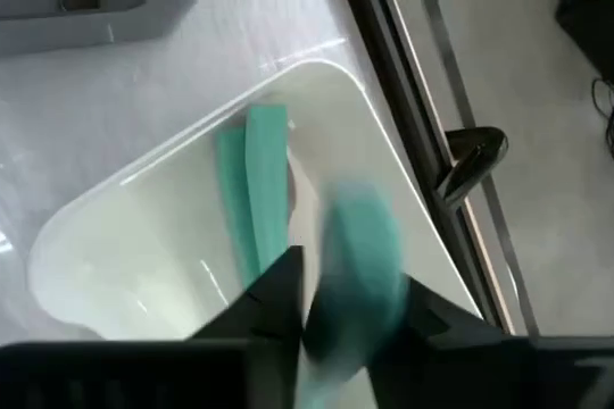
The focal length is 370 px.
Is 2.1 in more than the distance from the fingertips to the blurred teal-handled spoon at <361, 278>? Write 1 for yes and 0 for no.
1
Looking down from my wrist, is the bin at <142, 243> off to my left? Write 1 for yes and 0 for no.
1
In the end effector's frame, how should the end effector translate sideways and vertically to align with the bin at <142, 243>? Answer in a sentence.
Aligning the claw with the bin at <142, 243> in the gripper's frame takes 91 mm left and 30 mm down.
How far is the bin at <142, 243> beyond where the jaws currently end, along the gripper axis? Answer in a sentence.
In the pointing direction, the distance still to close between the jaws and the bin at <142, 243> is 74 mm.
